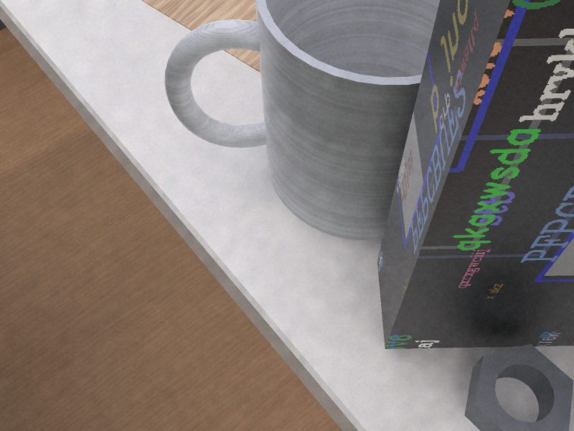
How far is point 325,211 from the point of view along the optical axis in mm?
266

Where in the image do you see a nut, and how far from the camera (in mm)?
[532,375], 241 mm

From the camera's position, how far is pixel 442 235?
0.569ft

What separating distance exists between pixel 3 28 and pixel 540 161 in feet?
4.996

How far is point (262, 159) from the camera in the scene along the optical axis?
30.3 cm

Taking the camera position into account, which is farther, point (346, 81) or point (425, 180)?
point (346, 81)

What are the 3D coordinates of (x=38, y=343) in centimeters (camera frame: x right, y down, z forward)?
(-41.2, 21.2, 108.7)

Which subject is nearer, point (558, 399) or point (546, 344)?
point (558, 399)

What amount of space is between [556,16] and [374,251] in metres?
0.178

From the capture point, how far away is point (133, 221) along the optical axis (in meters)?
1.200

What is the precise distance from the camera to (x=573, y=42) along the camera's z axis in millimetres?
112

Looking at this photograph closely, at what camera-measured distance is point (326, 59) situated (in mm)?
297

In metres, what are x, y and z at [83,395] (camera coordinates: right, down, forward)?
(-0.324, 0.286, 1.044)

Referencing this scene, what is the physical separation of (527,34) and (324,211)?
16.0cm

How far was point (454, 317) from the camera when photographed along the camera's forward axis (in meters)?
0.226

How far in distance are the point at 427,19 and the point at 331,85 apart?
0.300ft

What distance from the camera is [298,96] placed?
215 millimetres

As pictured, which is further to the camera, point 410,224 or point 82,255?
point 82,255
